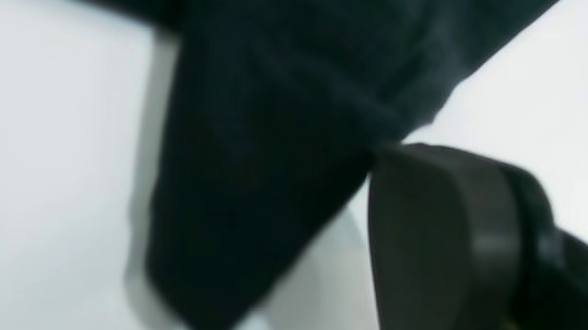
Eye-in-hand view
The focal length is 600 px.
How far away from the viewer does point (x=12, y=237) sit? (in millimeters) 123
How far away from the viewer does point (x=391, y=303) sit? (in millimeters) 94
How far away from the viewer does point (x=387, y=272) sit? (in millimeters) 96
